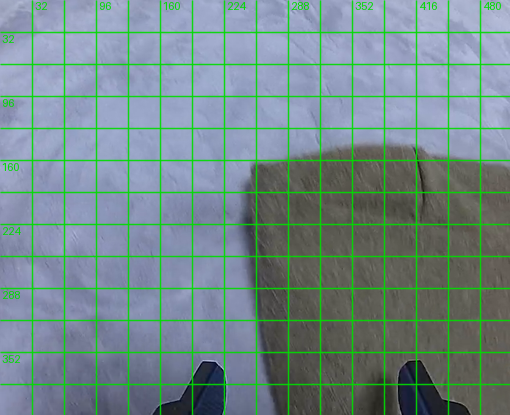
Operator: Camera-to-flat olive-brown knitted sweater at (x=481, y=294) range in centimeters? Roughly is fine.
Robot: Its depth is about 17 cm.
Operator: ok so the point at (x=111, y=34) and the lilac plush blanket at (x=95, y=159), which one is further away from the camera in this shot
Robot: The farther one is the point at (x=111, y=34).
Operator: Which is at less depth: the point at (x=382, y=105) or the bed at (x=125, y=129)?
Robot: I'd say the bed at (x=125, y=129).
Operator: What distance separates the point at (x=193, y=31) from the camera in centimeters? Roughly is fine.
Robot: The point at (x=193, y=31) sits about 21 cm away.
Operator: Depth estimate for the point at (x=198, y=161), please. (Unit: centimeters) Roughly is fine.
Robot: Somewhere near 17 cm.
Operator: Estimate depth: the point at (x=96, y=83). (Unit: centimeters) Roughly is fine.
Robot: It's 18 cm away.
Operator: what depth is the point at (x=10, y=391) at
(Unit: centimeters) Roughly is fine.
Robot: Roughly 12 cm.
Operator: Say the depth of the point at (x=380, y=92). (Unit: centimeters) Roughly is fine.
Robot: The depth is 22 cm.
